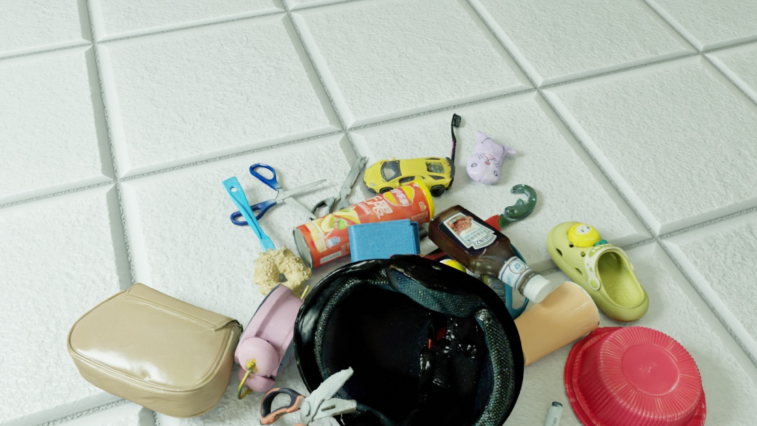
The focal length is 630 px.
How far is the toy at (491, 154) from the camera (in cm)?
108.4
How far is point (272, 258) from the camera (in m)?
0.929
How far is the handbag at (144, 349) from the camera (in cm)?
80.7
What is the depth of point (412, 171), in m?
1.032
